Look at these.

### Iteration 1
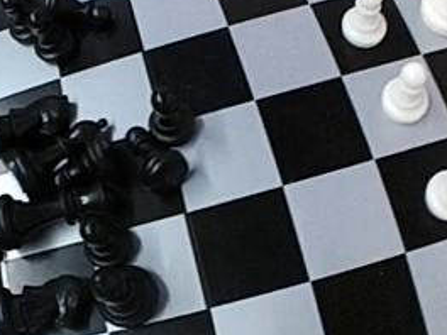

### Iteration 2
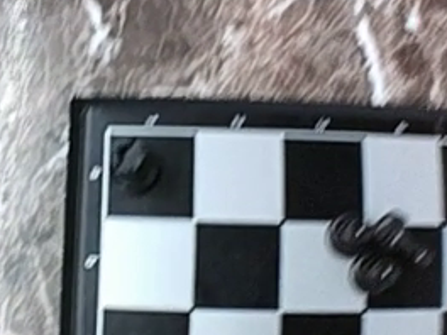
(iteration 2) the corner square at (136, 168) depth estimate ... 202 mm.
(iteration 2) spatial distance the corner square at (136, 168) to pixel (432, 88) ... 131 mm.
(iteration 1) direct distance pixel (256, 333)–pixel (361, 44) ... 104 mm.
